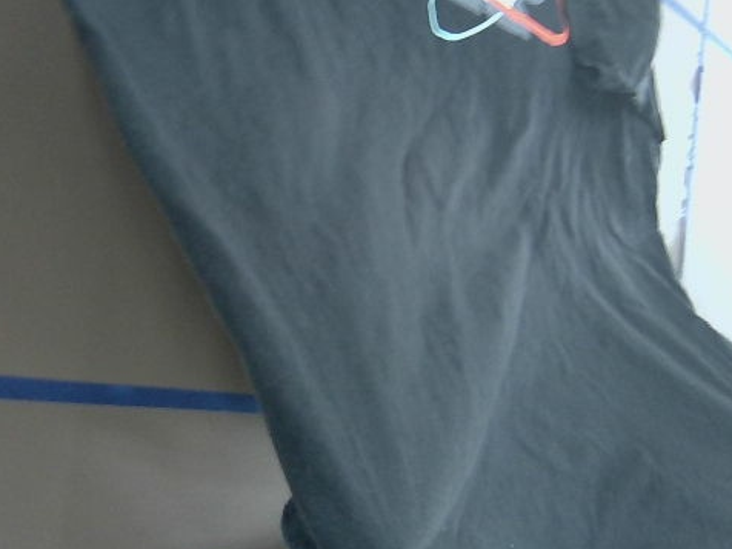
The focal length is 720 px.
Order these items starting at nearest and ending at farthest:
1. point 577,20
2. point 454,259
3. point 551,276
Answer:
point 454,259 → point 551,276 → point 577,20

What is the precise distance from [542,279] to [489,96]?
130 millimetres

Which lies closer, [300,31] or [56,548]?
[56,548]

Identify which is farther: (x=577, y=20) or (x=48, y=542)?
(x=577, y=20)

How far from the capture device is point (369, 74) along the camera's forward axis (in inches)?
15.80

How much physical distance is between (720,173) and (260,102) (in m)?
0.578

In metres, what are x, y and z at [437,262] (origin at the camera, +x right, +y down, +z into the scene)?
(0.042, -0.007, 0.420)

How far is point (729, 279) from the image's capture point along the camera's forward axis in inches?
30.36

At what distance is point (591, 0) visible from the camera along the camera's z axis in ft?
1.842

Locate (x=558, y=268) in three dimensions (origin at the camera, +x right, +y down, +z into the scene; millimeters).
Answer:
(137, -5, 516)

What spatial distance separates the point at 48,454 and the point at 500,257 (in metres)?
0.288

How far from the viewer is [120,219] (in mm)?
332

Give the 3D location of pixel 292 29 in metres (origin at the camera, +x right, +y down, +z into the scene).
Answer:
(-0.038, -0.129, 0.370)

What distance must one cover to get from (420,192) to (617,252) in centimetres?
22.6

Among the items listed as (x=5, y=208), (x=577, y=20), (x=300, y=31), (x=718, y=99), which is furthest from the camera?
(x=718, y=99)

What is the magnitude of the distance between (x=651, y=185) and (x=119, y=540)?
1.658ft

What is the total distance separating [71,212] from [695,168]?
0.610 m

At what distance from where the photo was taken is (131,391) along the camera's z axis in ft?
1.105

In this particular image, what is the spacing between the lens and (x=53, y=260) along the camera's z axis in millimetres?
314

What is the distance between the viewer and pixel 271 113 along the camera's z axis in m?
0.355

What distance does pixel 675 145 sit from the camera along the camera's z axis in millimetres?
684

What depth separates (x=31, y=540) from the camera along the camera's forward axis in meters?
0.309

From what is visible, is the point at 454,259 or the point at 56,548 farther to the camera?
the point at 454,259
